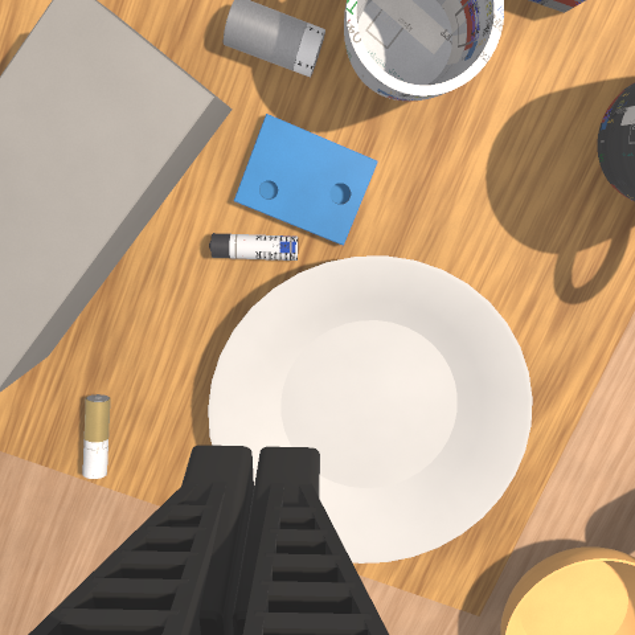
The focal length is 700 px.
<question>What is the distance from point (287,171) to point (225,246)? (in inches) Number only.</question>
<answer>2.2</answer>
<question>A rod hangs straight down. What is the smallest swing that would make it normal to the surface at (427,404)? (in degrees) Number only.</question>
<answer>0</answer>
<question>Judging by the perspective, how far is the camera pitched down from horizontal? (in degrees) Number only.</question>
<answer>77</answer>
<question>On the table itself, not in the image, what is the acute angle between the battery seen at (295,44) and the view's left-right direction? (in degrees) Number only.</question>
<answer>19</answer>
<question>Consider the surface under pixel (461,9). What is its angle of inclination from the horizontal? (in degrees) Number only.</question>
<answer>85</answer>
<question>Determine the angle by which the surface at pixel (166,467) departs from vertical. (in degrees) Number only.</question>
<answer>90</answer>
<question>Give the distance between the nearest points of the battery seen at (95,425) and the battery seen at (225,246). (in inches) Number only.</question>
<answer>4.3</answer>
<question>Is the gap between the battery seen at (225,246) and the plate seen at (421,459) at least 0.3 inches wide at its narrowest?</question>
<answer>yes</answer>
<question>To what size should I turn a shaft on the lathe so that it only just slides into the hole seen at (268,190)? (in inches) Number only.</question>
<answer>0.4</answer>
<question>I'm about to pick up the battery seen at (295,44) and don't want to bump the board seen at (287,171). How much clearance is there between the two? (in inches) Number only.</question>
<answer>1.0</answer>
